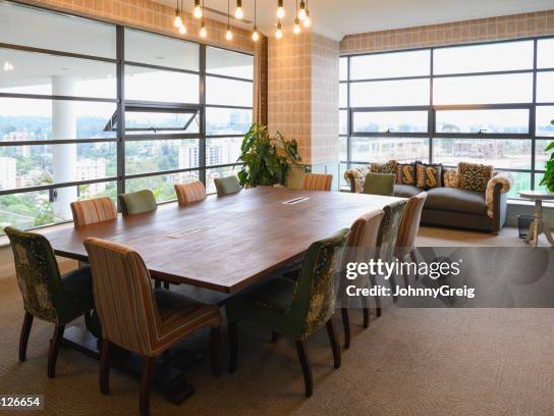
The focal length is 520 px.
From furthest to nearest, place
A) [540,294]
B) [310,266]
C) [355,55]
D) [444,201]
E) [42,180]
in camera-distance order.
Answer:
[355,55], [444,201], [42,180], [540,294], [310,266]

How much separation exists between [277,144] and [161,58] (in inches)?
89.1

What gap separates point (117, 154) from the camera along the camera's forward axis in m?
5.96

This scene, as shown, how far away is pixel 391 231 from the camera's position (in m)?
3.70

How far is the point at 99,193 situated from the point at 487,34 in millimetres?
5548

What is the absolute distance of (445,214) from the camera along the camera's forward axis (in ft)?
22.5

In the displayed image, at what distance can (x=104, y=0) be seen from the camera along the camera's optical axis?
5461 millimetres

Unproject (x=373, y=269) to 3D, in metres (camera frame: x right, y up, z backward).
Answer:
(0.68, -0.43, -3.63)

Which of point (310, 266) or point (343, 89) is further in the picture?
point (343, 89)

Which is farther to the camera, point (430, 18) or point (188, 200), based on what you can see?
point (430, 18)

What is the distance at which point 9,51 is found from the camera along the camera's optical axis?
4790 millimetres

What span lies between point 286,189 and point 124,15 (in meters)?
2.62

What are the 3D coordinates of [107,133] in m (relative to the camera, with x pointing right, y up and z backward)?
(-1.92, 0.85, -5.83)

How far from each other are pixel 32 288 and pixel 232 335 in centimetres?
113

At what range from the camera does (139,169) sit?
6253 millimetres

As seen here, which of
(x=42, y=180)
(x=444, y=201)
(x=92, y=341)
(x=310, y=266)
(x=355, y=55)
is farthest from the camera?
(x=355, y=55)

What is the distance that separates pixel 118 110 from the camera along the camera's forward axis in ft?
19.4

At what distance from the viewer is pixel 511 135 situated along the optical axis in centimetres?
731

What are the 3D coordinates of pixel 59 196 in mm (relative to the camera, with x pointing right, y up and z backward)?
(-2284, 123, -5419)

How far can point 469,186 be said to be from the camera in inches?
282

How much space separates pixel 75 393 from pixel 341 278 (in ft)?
5.56

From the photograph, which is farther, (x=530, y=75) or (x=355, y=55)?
(x=355, y=55)

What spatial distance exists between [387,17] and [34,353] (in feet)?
19.7
